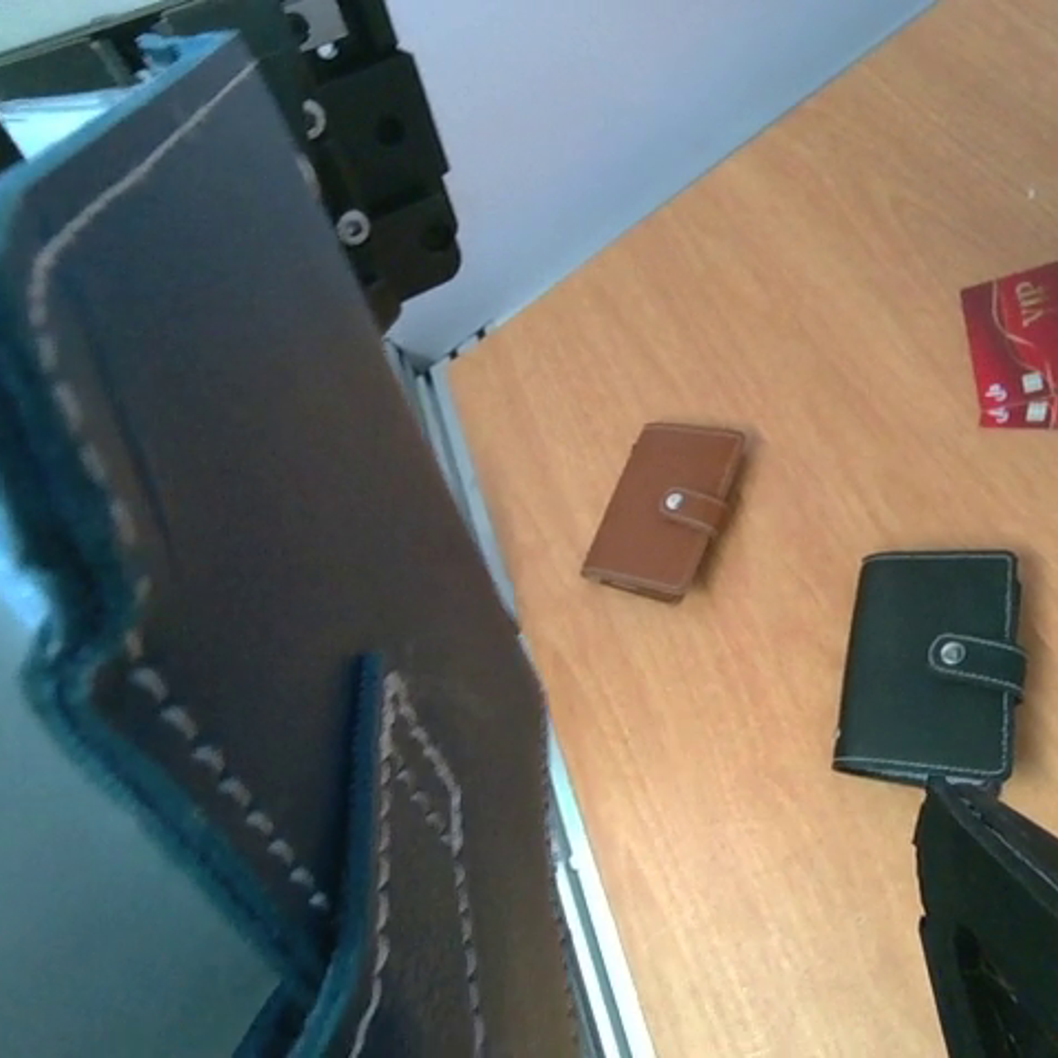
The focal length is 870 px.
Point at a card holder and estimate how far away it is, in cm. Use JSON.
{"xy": [935, 666], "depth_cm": 38.2}
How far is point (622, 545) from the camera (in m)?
0.51
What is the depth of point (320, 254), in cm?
8.7
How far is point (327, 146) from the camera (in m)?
0.17
